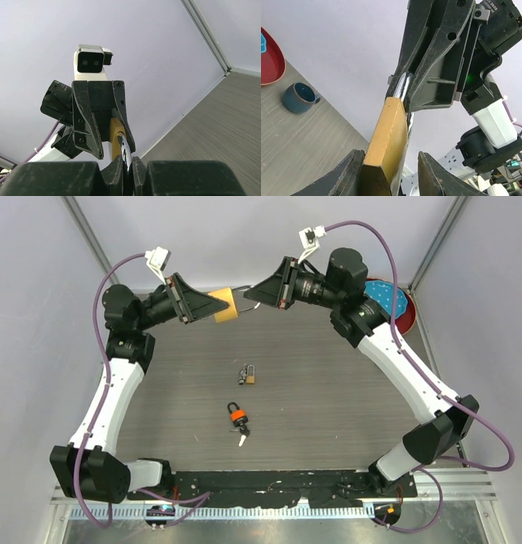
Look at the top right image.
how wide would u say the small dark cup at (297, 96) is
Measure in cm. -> 9.7
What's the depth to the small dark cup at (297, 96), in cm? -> 68.0
